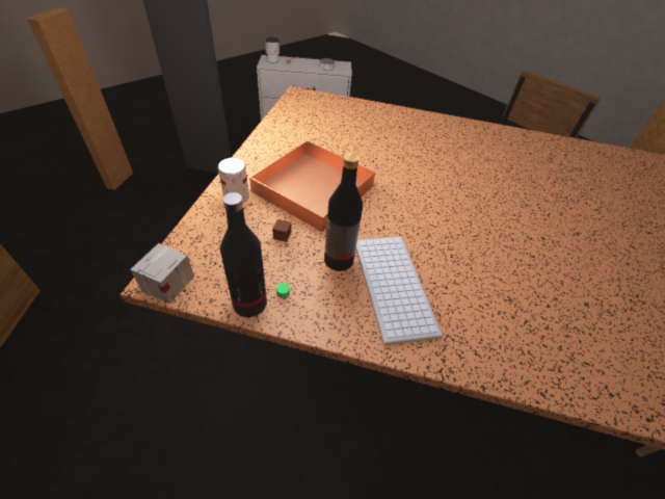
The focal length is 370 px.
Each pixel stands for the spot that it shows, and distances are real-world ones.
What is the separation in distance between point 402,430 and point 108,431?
1.165m

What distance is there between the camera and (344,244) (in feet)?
2.757

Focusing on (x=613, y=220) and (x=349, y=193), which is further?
(x=613, y=220)

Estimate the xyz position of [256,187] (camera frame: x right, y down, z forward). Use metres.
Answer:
(-0.221, -0.179, 1.065)

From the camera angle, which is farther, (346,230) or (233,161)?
(233,161)

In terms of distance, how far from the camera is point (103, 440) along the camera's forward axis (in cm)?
141.8

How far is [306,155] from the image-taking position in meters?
1.238

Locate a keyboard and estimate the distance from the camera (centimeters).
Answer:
(396, 292), 85.5 centimeters

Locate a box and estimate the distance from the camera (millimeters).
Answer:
(163, 272), 773 millimeters

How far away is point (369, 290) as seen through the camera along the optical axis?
2.820 ft

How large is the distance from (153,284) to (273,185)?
18.74 inches

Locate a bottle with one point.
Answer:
(344,218)

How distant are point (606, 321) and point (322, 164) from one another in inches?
34.54

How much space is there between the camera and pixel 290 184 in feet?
3.692

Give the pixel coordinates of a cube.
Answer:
[282,230]

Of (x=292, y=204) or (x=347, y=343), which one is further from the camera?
(x=292, y=204)

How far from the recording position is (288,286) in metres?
0.842

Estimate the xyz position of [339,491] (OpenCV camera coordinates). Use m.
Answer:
(0.025, 0.889, 1.358)

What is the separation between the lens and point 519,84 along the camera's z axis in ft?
6.801

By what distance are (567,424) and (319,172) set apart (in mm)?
1501

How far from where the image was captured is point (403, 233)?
3.337 ft
